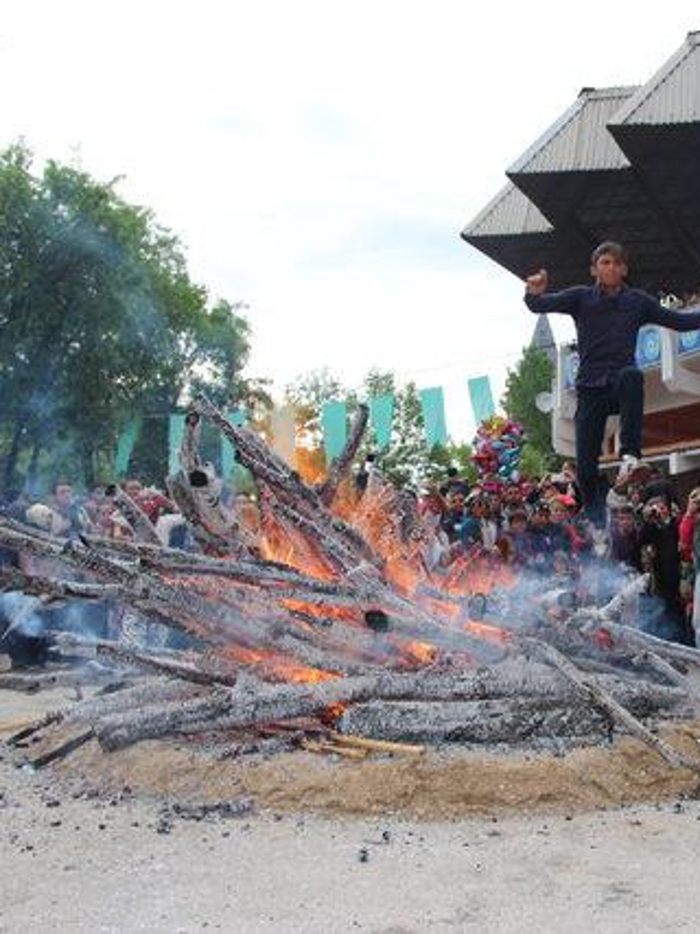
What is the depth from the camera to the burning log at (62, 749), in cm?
634.0
